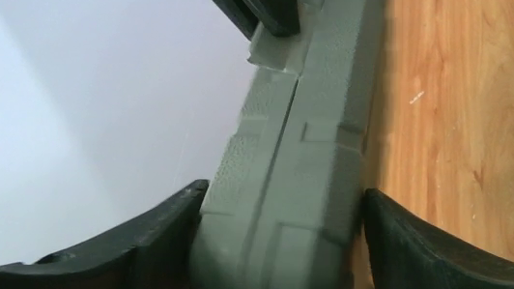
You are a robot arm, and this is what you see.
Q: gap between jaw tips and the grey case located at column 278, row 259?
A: 5.5cm
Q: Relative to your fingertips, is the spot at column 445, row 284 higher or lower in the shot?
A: lower
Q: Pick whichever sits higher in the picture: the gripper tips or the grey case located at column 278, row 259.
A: the gripper tips
